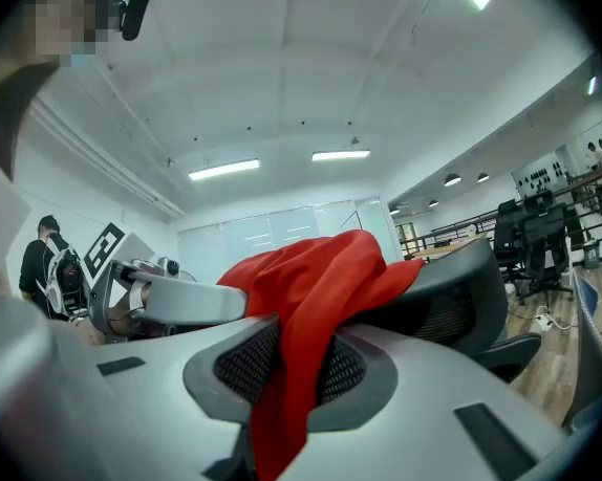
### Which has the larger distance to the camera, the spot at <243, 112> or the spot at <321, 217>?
spot at <321, 217>

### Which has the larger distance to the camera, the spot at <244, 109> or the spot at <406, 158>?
spot at <406, 158>

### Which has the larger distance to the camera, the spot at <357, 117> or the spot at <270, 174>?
spot at <270, 174>

